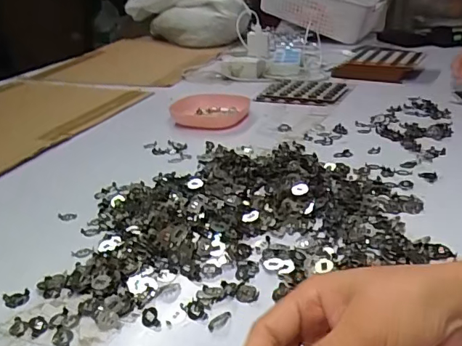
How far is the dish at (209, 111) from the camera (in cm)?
87.0
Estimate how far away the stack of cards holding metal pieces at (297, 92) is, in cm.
96.2
